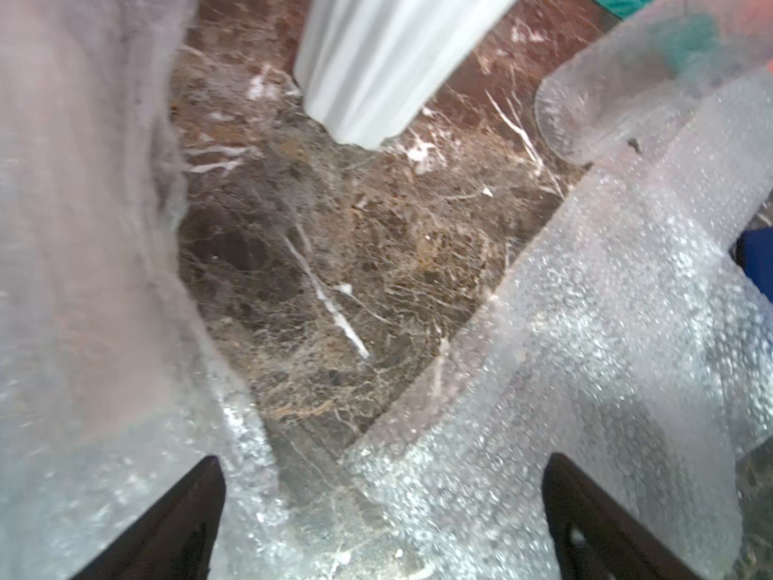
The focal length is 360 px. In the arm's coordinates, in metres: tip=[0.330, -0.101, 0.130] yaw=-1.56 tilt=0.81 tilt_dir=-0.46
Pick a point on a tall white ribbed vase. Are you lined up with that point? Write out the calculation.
Tall white ribbed vase: at (394, 44)
Going straight down, the gripper lands at: (290, 415)
Offset right in the picture ≈ 0.018 m
Offset up in the picture ≈ 0.155 m
Picture right, in the arm's axes = (cos(yaw), sin(yaw)) = (cos(-1.56), sin(-1.56)) = (0.011, -1.000)
Picture up, in the arm's axes = (-sin(yaw), cos(yaw)) = (1.000, 0.011)
Move = offset right · picture right + offset up · picture up = 0.018 · (0.011, -1.000) + 0.155 · (1.000, 0.011) = (0.155, -0.016) m
New position = tip + move = (0.330, -0.101) + (0.155, -0.016) = (0.485, -0.117) m
Distance to move = √(0.155² + (-0.016)²) = 0.156 m
Lined up (within 0.02 m)? 0.156 ≥ 0.02, so no
